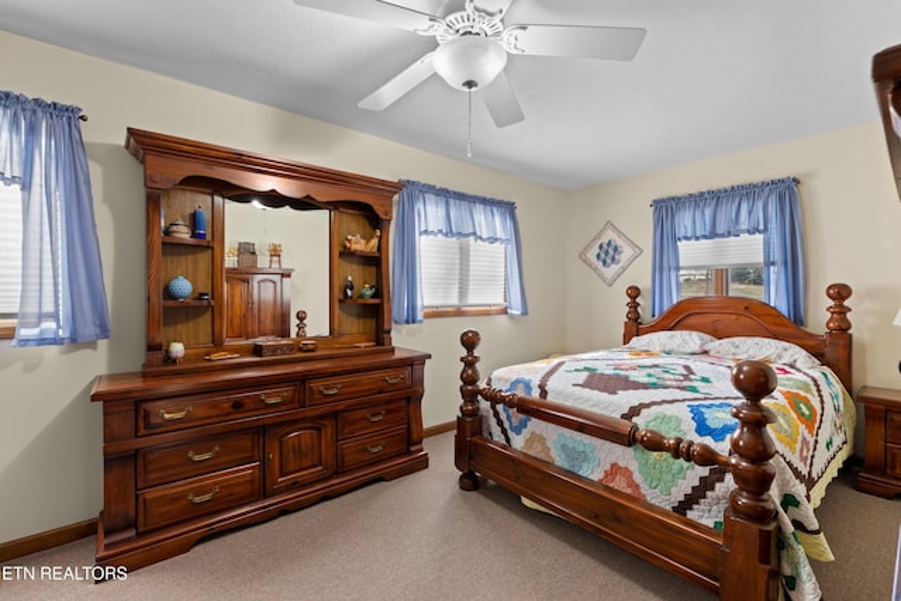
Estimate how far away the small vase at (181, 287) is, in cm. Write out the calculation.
Endpoints: (166, 287), (193, 287)
Physical size ~ 15.5 cm
Size in the image = 193 - 166 = 27 px
Focal length ~ 430 px
Distance = focal length * physical size / size in the image = 430 * 15.5 / 27 = 246.9 cm
